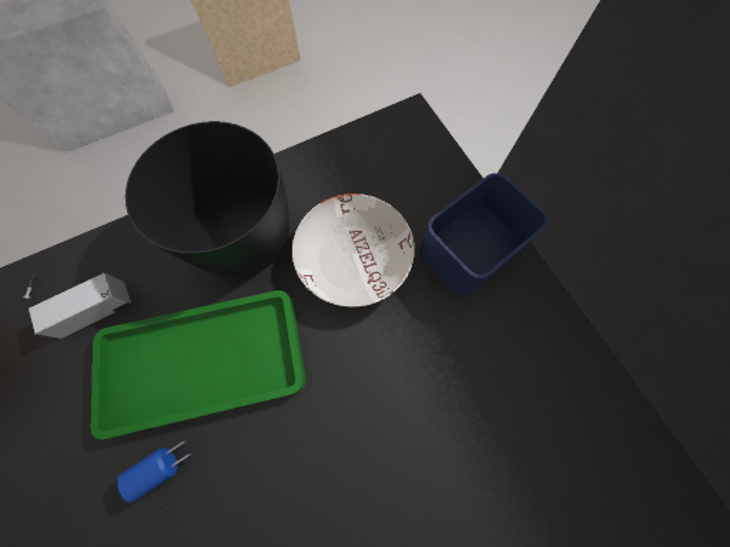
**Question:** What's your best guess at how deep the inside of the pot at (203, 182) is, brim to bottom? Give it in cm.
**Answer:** Around 10.0cm

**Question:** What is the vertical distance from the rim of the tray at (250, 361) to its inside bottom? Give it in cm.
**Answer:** Around 1.3cm

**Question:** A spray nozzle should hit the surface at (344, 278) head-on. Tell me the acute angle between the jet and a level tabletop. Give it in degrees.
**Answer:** Around 90°

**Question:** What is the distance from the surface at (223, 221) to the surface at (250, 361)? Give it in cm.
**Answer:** Around 17.2cm

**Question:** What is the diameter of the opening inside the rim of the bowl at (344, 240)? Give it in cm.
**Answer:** Around 12.9cm

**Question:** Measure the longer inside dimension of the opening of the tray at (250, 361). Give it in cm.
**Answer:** Around 19.0cm

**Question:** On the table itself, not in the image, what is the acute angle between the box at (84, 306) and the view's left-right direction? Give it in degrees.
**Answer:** Around 29°

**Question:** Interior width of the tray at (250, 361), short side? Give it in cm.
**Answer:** Around 9.4cm

